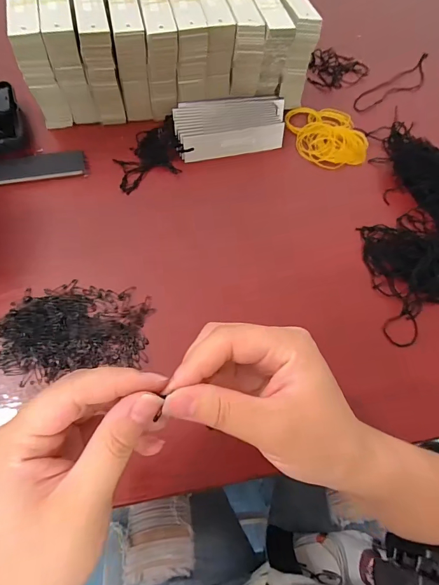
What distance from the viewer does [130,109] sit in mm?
456

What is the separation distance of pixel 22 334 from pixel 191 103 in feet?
1.110

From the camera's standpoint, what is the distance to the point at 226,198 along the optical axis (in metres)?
0.441

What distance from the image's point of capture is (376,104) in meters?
0.518

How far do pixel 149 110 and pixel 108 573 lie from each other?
578mm

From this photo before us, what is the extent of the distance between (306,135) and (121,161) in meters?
0.238

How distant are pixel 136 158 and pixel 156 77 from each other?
96 mm

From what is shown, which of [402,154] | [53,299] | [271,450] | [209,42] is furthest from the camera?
[402,154]

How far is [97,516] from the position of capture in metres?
0.157

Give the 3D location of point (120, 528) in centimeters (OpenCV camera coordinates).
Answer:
(-12.5, 29.9, 45.7)

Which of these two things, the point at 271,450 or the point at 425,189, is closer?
the point at 271,450

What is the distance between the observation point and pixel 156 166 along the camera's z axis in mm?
432

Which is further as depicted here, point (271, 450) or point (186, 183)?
point (186, 183)

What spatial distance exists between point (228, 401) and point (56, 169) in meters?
0.378

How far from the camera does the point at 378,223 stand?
41.5 centimetres

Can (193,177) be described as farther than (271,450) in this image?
Yes

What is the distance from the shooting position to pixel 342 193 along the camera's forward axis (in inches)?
17.19

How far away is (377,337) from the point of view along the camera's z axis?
0.363m

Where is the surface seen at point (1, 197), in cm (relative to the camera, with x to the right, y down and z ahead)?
(-24.5, -10.7, 40.7)

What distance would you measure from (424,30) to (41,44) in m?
1.333

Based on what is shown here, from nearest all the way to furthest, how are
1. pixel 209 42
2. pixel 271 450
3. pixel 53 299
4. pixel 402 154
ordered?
pixel 271 450, pixel 53 299, pixel 209 42, pixel 402 154

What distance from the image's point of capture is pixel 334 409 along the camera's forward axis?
186 mm

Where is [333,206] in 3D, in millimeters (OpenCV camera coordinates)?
(136, -103, 432)
